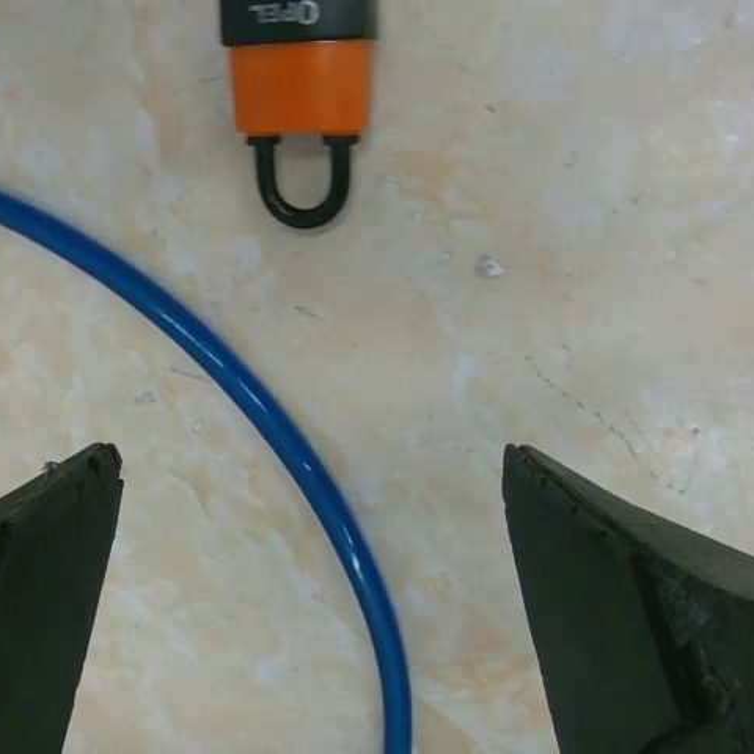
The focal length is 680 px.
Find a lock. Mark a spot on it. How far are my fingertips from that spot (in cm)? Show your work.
Where the fingertips would meet: pixel (309, 465), depth ≈ 14.9 cm
Lock: pixel (296, 40), depth ≈ 19.4 cm
Ahead = object depth - fingertip depth = 19.4 - 14.9 = 4.5 cm
Right of the fingertips ≈ -0.4 cm
Down from the fingertips ≈ -11.6 cm
Straight-line distance = sqrt(ahead^2 + right^2 + down^2) = sqrt(4.5^2 + (-0.4)^2 + (-11.6)^2) = 12.4 cm
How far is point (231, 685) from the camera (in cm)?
31.5
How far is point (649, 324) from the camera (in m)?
0.209
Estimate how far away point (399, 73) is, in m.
0.209
